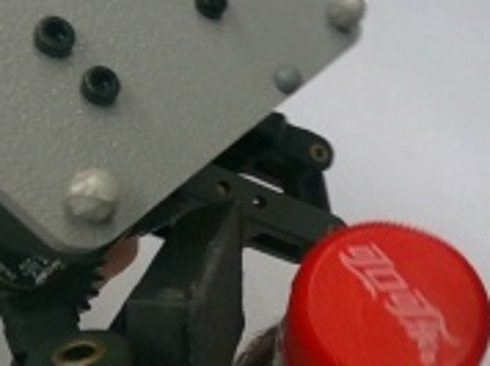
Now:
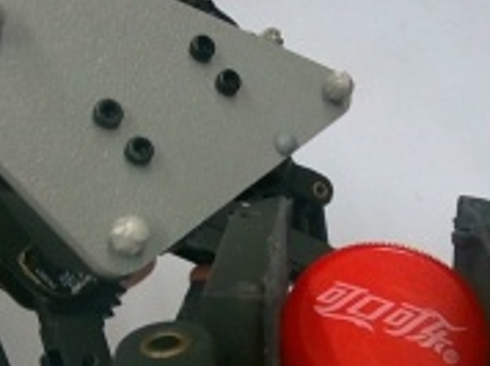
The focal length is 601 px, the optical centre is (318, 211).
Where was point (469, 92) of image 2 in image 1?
[451, 44]
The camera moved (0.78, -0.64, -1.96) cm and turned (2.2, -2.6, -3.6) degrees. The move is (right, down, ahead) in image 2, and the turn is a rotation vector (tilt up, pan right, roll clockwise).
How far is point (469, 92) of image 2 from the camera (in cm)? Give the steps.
Same point in image 1: (451, 44)
Lens distortion: small
Without the rotation = (451, 44) rotated by (-2.2, 2.6, 3.6) degrees = (488, 76)
Parallax in x = 488 - 469 = 19 px
Pixels from centre = 488 - 318 = 170 px
Depth = (focal length * move right - pixels from centre * move ahead) / parallax = (601 * 0.78 - 170 * (-1.96)) / 19 = (468.78 - (-333.2)) / 19 = 801.98 / 19 = 42.2 cm
